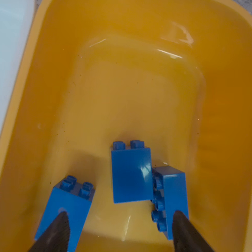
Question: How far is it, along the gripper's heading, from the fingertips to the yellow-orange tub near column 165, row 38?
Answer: 11.8 centimetres

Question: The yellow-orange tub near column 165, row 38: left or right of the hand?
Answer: right

